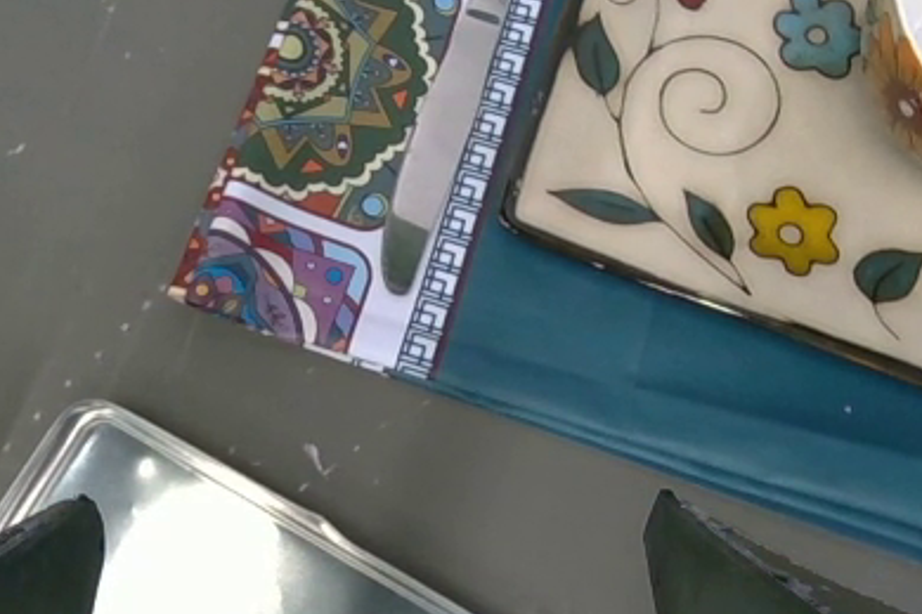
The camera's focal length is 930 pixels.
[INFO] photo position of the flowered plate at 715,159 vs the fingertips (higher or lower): Higher.
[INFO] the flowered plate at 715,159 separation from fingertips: 0.241 m.
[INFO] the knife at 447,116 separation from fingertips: 0.230 m.
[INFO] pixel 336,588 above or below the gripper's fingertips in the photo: Below.
